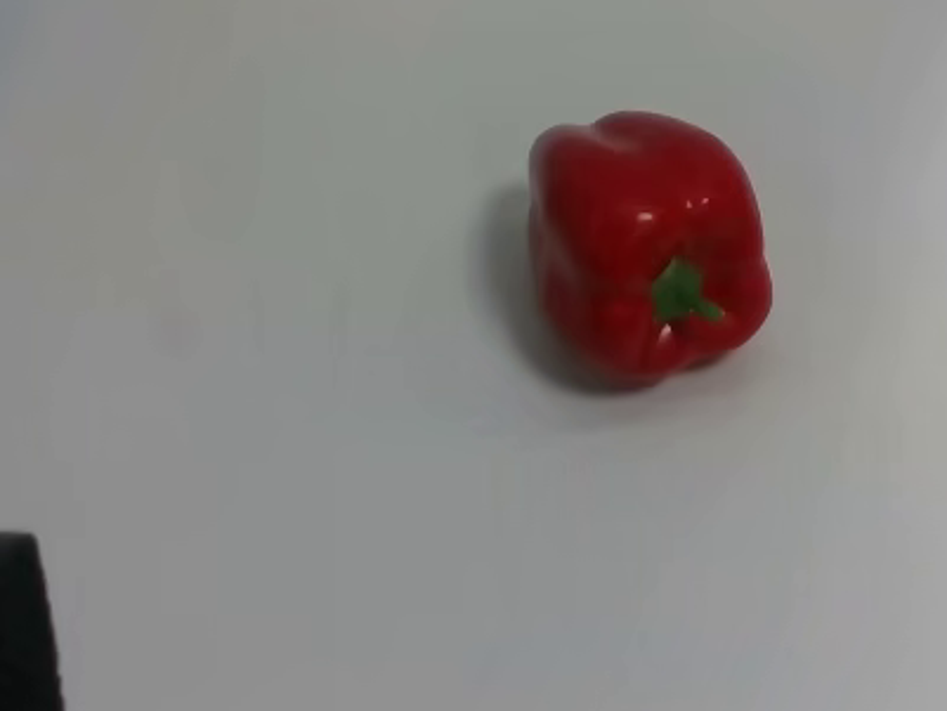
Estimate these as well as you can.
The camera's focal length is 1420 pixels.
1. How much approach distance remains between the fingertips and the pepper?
About 29.3 cm, forward only.
